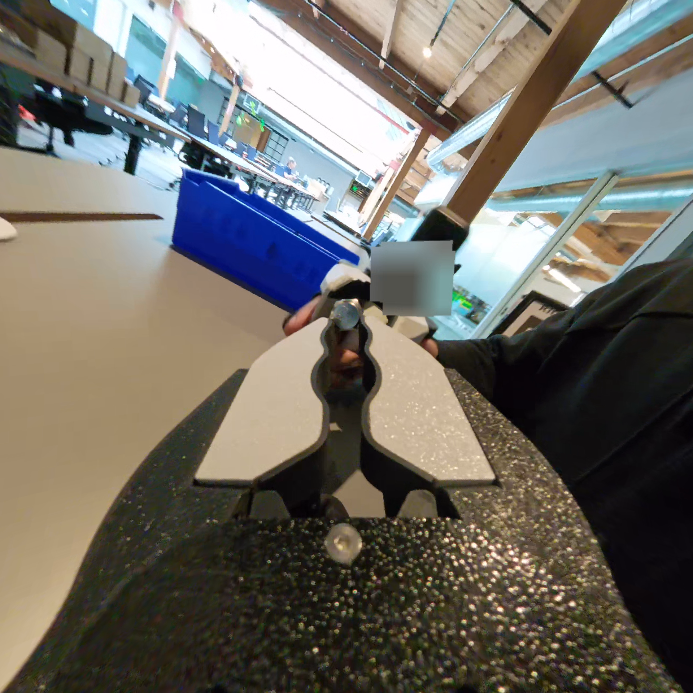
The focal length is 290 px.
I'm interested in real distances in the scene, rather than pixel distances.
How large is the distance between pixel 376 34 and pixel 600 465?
669.5 centimetres

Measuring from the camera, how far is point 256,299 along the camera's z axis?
0.42 m

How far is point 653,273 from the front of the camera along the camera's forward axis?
0.35m

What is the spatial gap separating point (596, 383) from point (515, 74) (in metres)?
5.11

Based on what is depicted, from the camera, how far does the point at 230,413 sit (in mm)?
80

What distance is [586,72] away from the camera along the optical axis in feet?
6.90

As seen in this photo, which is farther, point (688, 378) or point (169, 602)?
point (688, 378)

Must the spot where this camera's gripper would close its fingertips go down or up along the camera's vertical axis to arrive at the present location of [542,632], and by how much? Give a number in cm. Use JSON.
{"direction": "down", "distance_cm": 5.0}

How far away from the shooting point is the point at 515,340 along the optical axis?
1.444ft

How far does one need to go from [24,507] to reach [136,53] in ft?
25.46

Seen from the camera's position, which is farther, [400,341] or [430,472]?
[400,341]

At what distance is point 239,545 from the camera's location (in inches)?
1.94

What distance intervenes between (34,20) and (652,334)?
3041 mm

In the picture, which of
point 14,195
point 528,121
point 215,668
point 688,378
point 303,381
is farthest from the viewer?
point 528,121

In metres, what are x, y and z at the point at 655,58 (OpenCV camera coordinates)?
(2.730, -2.545, 2.570)

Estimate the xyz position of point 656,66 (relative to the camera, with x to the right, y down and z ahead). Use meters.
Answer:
(2.706, -2.441, 2.536)

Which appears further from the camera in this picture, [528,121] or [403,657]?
[528,121]

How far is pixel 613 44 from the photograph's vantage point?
1.83 m

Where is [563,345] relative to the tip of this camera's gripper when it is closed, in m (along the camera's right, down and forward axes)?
(0.277, 0.009, 0.228)

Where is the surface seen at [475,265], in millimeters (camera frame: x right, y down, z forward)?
(1782, -1114, 4016)

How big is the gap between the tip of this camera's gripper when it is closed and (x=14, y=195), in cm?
42.1

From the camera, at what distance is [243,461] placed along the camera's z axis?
0.07 m

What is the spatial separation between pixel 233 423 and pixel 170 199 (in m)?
0.70

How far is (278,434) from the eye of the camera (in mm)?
74

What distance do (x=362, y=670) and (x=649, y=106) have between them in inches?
159.47

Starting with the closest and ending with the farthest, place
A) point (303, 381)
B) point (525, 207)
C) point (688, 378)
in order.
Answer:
point (303, 381) < point (688, 378) < point (525, 207)

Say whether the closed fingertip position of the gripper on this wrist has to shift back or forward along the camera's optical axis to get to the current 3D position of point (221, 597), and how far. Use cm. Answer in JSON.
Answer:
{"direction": "back", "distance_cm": 10.0}
